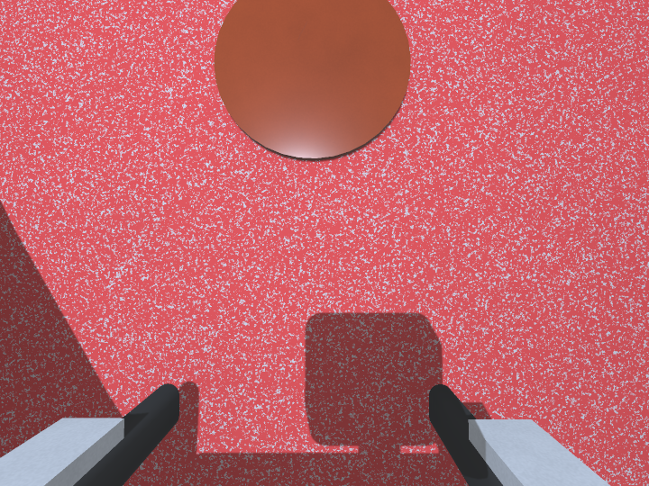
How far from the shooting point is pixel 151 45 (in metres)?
0.164

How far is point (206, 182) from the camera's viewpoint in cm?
16.2

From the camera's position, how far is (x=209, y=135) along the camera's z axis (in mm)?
162

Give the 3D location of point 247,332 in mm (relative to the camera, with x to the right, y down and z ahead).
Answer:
(-39, 46, 159)

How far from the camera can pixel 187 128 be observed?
163mm

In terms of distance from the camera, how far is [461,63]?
164 mm

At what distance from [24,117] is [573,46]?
11.50 inches

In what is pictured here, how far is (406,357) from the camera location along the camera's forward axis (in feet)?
0.520

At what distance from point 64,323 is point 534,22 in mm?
292

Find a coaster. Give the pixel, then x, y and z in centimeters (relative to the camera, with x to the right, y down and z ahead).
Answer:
(312, 73), at (-0.6, -8.7, 16.0)

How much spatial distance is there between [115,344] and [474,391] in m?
0.185

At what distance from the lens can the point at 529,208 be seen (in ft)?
0.529

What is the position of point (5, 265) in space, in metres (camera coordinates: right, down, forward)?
(-0.164, 0.012, 0.160)

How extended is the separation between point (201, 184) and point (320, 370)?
4.48 inches

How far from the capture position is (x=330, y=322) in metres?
0.159
